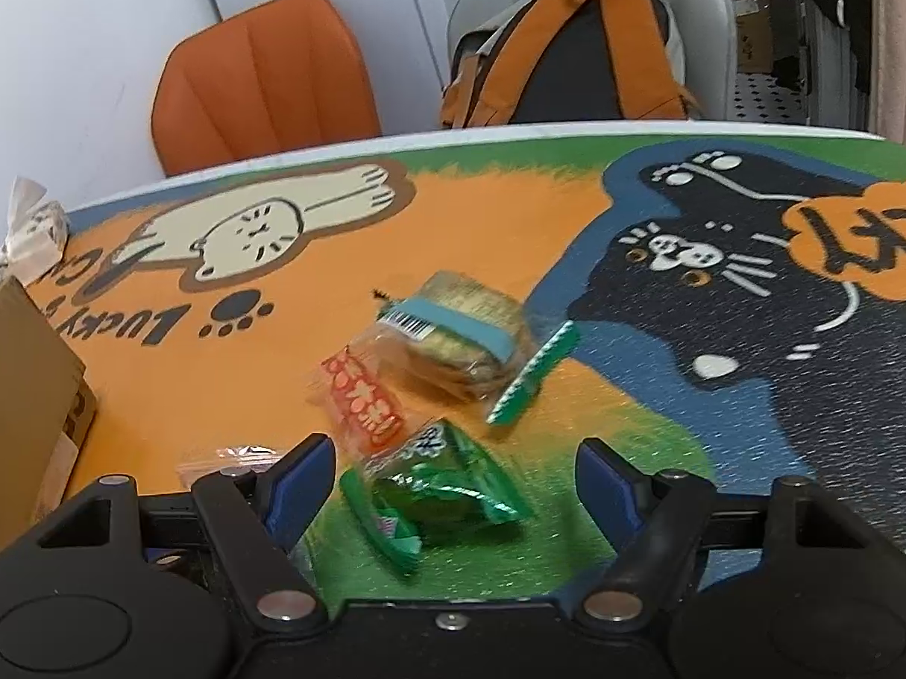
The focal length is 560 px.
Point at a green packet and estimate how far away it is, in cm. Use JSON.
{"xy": [441, 488], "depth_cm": 15.8}
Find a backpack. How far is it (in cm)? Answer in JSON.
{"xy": [574, 54], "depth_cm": 63.3}
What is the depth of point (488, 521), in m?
0.158
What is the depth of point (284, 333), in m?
0.299
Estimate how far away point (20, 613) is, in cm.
4.3
